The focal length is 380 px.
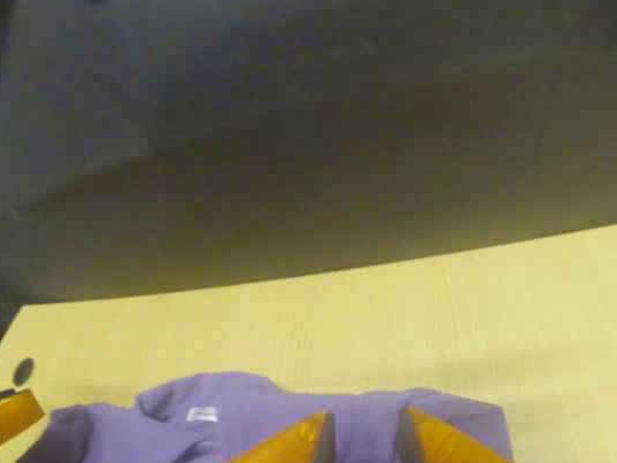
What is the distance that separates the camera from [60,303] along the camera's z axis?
0.503m

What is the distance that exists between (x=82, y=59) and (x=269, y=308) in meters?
0.326

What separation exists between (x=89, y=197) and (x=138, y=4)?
0.225m

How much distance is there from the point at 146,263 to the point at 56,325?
237 millimetres

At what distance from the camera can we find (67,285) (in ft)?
1.548

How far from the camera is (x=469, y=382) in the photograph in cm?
23.2

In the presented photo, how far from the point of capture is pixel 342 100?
0.807 ft

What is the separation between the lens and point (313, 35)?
0.213 m

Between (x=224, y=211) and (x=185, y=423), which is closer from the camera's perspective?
(x=185, y=423)

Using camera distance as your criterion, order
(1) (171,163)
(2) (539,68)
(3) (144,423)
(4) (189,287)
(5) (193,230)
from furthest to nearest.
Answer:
(4) (189,287), (5) (193,230), (1) (171,163), (3) (144,423), (2) (539,68)

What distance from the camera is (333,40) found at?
0.702ft

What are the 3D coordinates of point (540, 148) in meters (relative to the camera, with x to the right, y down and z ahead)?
(0.186, -0.080, 0.250)

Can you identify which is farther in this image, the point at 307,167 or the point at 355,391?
the point at 307,167

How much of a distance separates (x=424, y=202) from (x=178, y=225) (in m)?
0.238

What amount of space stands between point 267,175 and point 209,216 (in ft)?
0.263

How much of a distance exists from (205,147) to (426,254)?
24.0 cm

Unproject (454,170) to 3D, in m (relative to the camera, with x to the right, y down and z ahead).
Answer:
(0.117, -0.058, 0.279)

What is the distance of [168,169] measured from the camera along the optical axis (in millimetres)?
306

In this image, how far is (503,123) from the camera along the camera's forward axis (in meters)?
0.240

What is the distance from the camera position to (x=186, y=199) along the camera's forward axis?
329mm

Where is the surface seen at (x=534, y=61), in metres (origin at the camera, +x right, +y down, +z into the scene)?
(0.153, -0.141, 0.197)

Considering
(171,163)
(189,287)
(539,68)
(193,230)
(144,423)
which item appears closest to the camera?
(539,68)

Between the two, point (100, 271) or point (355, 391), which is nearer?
point (355, 391)
